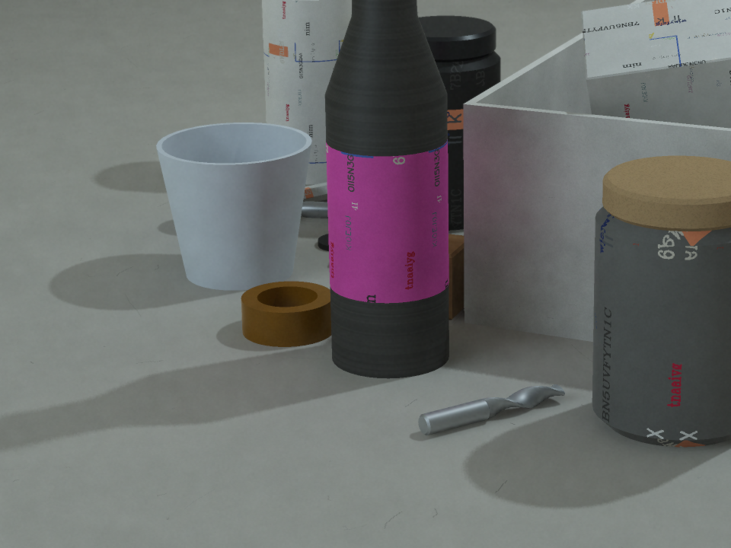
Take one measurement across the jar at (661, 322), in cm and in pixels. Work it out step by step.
Real span ≈ 13.5 cm
Opposite edges: (661, 156), (661, 445)
Apparent span = 445 − 156 = 289 px
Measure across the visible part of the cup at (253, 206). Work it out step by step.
Real span ≈ 7.3 cm
Opposite edges: (170, 206), (301, 206)
Apparent span = 301 − 170 = 131 px
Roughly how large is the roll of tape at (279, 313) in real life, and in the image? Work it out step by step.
Real span ≈ 4.6 cm
Opposite edges: (241, 315), (329, 312)
Apparent span = √((329 − 241)² + (315 − 312)²) = 88 px
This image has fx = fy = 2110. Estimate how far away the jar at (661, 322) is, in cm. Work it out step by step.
Depth = focal length × real span ÷ apparent span = 2110 × 13.5 ÷ 289 = 98.6 cm
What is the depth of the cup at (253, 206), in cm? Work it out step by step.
Depth = focal length × real span ÷ apparent span = 2110 × 7.3 ÷ 131 = 117.6 cm
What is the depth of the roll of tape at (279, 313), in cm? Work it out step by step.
Depth = focal length × real span ÷ apparent span = 2110 × 4.6 ÷ 88 = 110.3 cm
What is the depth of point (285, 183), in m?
1.16
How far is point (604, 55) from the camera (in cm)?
107.0
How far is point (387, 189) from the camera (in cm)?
101.6
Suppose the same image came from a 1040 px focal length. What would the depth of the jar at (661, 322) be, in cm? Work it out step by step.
Depth = focal length × real span ÷ apparent span = 1040 × 13.5 ÷ 289 = 48.6 cm
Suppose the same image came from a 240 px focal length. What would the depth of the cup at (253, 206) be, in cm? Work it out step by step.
Depth = focal length × real span ÷ apparent span = 240 × 7.3 ÷ 131 = 13.4 cm
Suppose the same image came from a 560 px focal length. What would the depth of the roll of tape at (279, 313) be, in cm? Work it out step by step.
Depth = focal length × real span ÷ apparent span = 560 × 4.6 ÷ 88 = 29.3 cm
